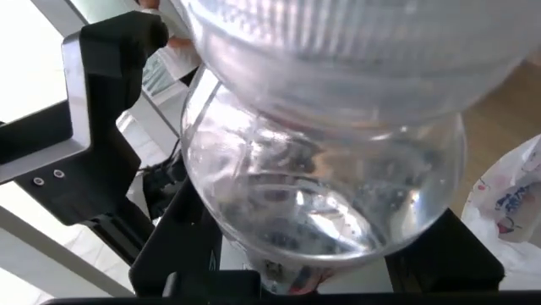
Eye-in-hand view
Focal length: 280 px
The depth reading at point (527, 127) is 0.627 m.
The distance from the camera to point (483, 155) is 0.630 m.
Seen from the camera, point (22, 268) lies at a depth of 1.225 m.
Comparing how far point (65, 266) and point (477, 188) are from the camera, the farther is point (65, 266).
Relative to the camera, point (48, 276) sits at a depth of 1.274 m.
